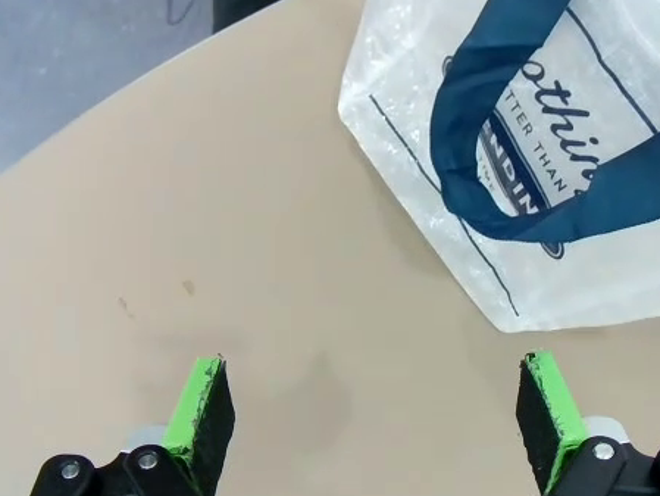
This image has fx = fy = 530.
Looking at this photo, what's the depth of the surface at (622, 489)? 8.6 cm
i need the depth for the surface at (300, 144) 44.7 cm
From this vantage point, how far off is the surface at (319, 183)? 44.2 cm
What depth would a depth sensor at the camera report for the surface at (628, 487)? 8.6 cm
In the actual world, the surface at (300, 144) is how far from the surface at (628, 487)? 39.4 cm
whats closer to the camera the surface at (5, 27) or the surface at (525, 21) The surface at (525, 21)
